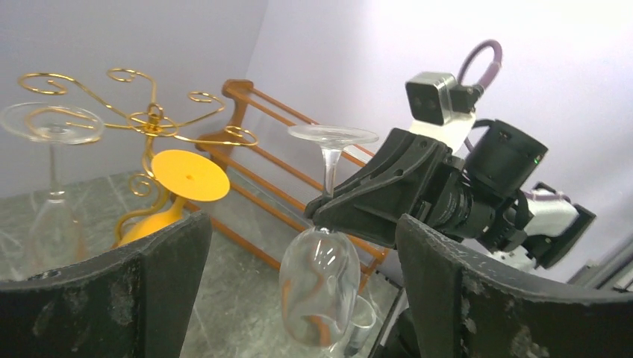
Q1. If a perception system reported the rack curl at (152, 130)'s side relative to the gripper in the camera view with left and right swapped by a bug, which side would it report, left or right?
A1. Right.

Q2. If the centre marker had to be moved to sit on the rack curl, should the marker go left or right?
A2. Left.

